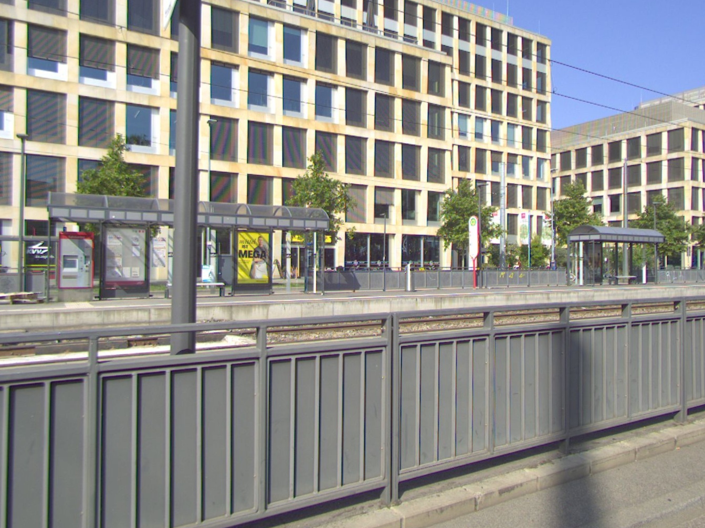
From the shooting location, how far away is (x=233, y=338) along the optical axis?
1000cm

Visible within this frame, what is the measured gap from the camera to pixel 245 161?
36.4 m

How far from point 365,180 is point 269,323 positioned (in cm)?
3040

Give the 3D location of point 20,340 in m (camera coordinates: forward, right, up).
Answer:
(10.04, -6.53, -1.45)

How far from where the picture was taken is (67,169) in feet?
100

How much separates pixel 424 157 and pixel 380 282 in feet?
88.0

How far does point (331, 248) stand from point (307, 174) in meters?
9.27

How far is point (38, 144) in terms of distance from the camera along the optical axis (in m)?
29.8

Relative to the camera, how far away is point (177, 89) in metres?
2.23

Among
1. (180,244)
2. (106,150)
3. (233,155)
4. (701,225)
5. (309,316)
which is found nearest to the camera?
(180,244)

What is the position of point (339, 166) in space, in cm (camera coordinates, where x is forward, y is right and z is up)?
(4055, -101, 740)

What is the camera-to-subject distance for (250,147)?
3684 centimetres

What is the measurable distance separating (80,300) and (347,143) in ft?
100

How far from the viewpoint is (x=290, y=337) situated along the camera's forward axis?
9.75m

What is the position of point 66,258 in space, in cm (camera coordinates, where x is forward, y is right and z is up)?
(1472, -824, 15)

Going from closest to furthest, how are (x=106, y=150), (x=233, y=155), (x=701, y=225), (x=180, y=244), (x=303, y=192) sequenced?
(x=180, y=244) → (x=106, y=150) → (x=303, y=192) → (x=233, y=155) → (x=701, y=225)

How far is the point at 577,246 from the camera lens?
1040 inches

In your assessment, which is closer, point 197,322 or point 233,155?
point 197,322

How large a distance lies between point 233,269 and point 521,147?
190ft

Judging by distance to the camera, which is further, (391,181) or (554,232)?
(554,232)

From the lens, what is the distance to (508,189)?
2640 inches

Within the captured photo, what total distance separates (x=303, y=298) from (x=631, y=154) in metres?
73.2

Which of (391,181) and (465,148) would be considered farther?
(465,148)
